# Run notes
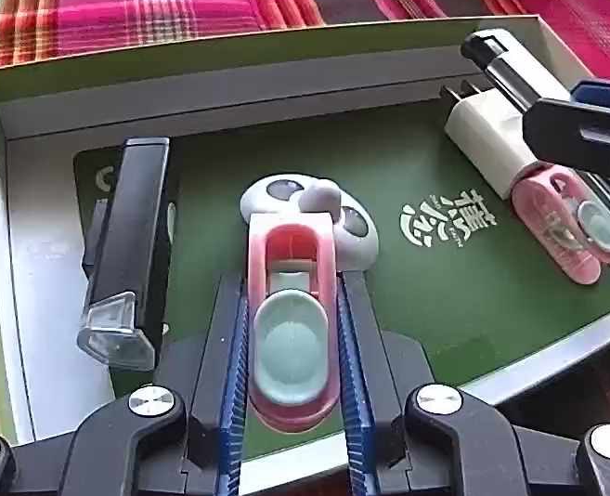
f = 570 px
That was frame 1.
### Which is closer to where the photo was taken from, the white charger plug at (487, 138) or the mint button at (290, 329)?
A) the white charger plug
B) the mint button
B)

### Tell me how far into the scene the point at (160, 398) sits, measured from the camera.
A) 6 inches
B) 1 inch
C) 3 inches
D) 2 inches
C)

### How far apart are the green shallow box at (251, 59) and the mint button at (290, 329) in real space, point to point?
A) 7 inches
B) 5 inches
B)

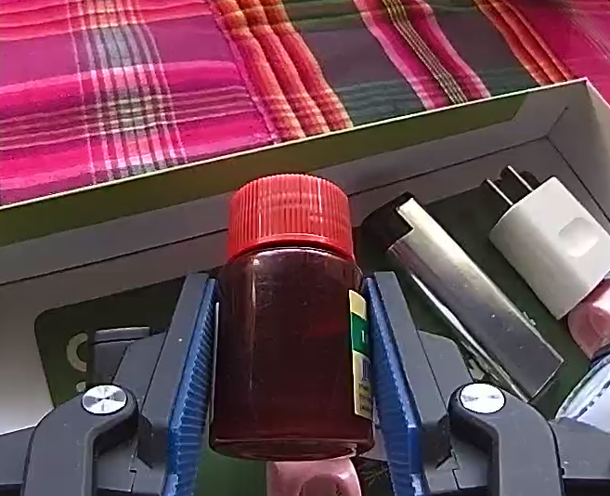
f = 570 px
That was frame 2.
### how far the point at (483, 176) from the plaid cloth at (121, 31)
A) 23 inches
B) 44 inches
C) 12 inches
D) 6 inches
D)

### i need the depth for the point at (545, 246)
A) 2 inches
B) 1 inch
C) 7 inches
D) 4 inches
C)

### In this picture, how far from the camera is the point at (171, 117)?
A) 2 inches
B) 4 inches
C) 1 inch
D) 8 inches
D)

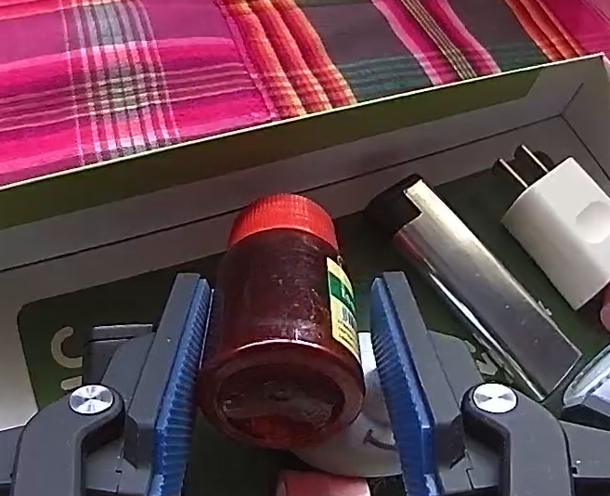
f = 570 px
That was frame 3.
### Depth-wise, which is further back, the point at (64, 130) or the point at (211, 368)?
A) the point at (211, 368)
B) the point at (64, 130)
B)

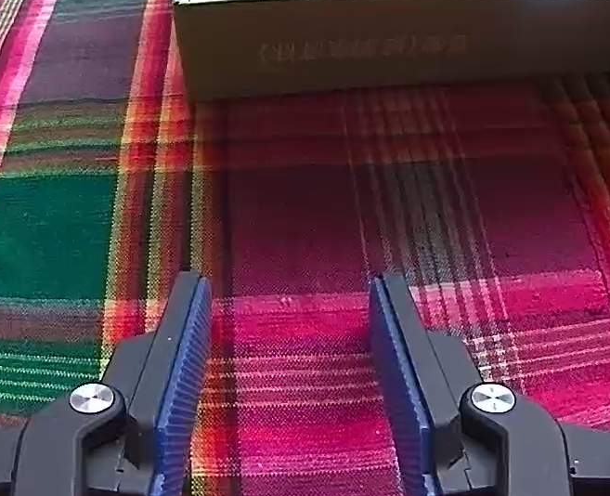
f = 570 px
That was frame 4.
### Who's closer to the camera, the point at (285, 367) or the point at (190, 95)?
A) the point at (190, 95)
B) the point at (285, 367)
B)

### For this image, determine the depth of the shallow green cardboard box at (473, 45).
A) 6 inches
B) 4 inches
A)

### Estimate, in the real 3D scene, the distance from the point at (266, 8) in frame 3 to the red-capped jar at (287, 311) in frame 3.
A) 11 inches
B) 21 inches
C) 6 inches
C)

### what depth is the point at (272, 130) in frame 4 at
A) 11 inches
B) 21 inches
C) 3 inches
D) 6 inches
D)

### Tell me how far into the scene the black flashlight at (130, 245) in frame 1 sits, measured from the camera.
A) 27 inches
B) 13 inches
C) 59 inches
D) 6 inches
D)

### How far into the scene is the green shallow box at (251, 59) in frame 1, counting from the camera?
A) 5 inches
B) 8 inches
B)

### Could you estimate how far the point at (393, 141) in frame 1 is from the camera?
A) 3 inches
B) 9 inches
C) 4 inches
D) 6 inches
B)

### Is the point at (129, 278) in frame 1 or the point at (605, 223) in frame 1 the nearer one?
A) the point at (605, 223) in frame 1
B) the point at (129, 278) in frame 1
B)

